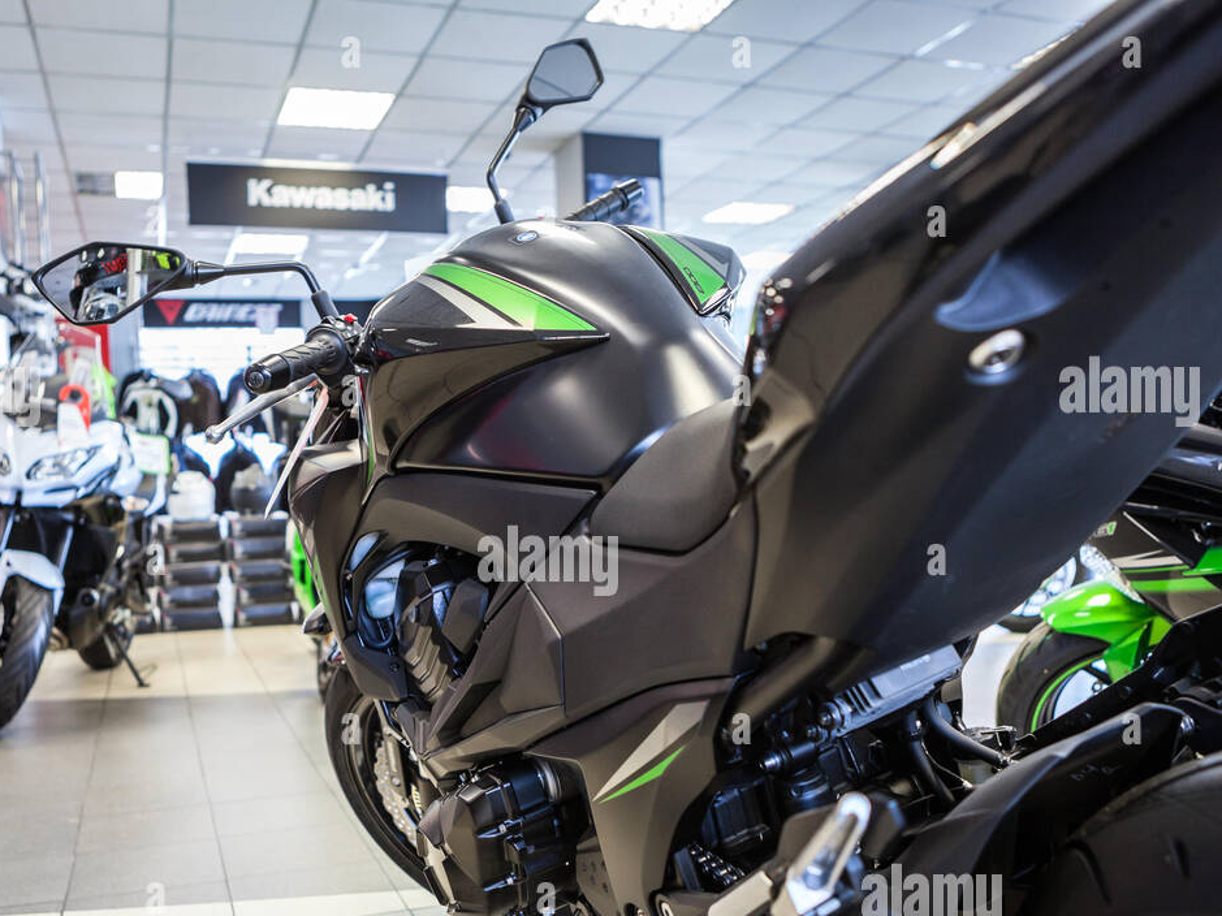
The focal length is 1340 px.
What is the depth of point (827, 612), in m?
1.52
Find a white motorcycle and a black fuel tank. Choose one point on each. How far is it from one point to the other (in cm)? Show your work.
White motorcycle: pixel (55, 545), depth ≈ 475.9 cm
Black fuel tank: pixel (540, 355), depth ≈ 187.5 cm
Gap in the image plane ≈ 173.8 cm
Depth gap = 475.9 − 187.5 = 288.4 cm
Distance = √(gap in the image plane² + depth gap²) = √(173.8² + 288.4²) = 336.7 cm
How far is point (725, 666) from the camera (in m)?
1.61
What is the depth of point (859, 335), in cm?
142.3
